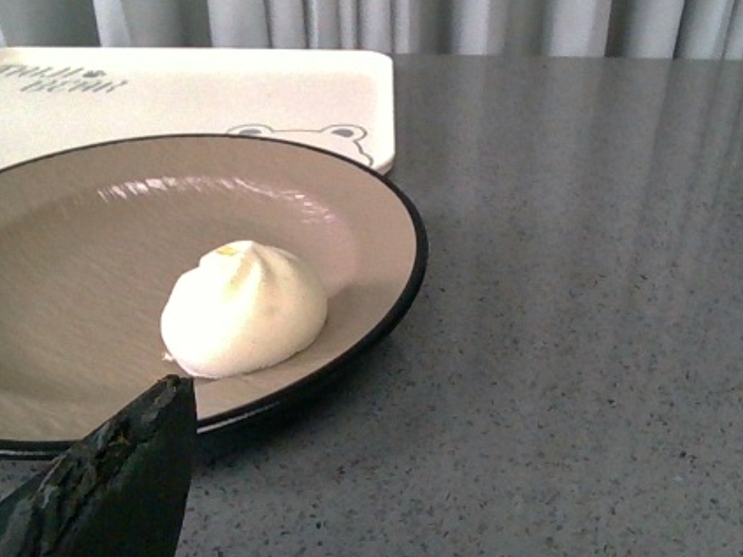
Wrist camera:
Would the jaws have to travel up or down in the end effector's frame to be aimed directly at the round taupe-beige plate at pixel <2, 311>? down
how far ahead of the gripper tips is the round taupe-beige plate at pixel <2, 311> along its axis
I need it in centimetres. 15.5 centimetres
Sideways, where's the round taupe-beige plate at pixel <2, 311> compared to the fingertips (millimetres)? 174 millimetres left
